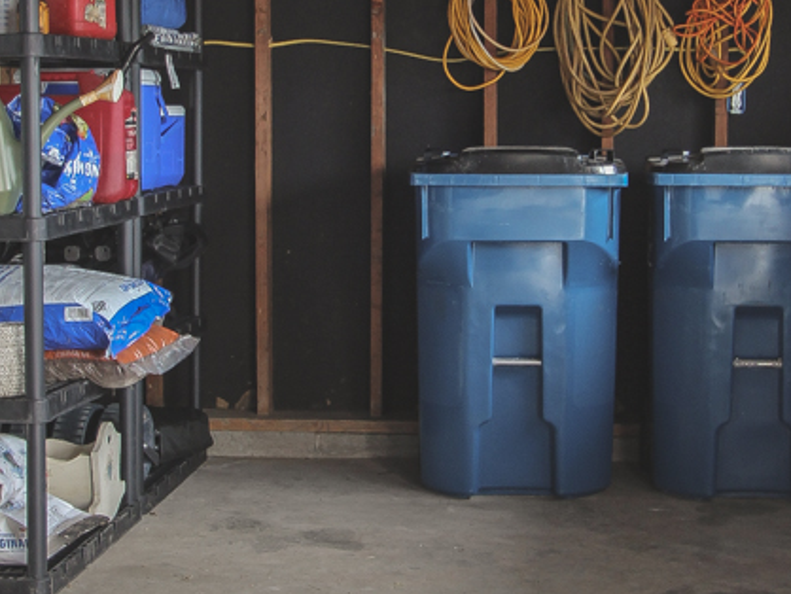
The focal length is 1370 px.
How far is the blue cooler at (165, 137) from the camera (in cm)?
443.8
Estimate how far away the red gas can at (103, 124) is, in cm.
403.5
